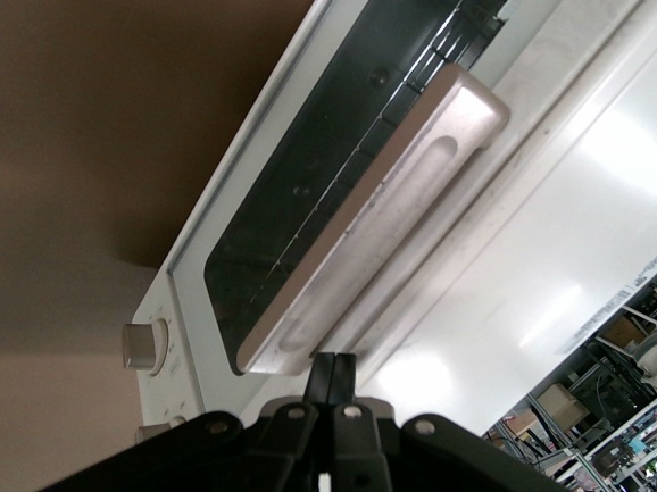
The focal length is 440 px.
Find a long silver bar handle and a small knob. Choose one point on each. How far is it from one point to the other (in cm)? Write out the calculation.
Long silver bar handle: at (387, 208), depth ≈ 14.4 cm
Small knob: at (140, 342), depth ≈ 28.4 cm
Gap across the image ≈ 17.7 cm
Depth gap = 28.4 − 14.4 = 14.0 cm
Distance = √(gap across the image² + depth gap²) = √(17.7² + 14.0²) = 22.6 cm
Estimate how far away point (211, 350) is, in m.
0.243
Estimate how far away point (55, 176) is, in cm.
27.1
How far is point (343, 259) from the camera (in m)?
0.150
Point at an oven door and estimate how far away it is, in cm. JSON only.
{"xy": [341, 175], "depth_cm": 26.3}
